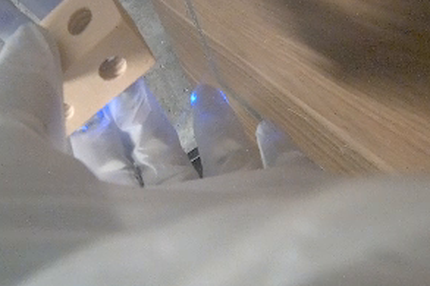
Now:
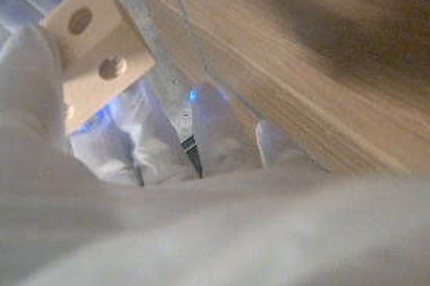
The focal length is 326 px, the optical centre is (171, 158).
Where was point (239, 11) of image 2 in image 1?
[254, 26]
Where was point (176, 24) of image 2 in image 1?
[189, 34]
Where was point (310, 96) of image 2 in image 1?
[323, 112]
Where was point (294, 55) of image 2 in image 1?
[308, 72]
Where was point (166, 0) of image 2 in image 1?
[179, 11]
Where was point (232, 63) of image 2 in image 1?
[244, 76]
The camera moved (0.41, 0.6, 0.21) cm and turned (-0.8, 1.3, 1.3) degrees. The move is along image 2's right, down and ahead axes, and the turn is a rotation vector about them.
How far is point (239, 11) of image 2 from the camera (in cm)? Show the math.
Match in image 1: (254, 26)
Lens distortion: small, but non-square pixels can throw off triangulation
Estimated depth: about 27.8 cm
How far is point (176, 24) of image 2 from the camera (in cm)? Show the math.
Match in image 1: (189, 34)
Lens distortion: small, but non-square pixels can throw off triangulation
Estimated depth: about 48.9 cm
